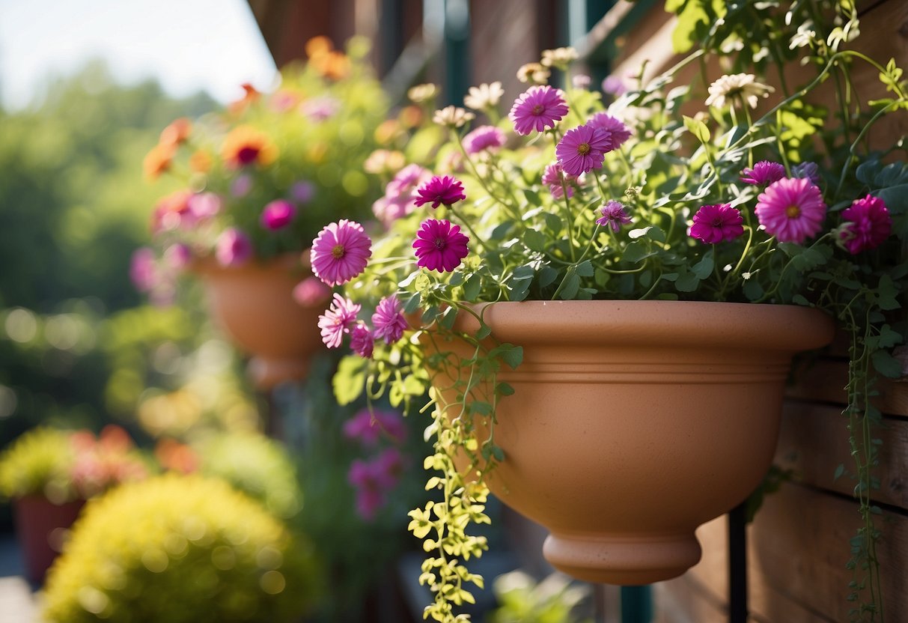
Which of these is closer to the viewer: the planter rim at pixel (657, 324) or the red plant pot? planter rim
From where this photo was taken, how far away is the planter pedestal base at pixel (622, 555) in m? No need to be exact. 1.2
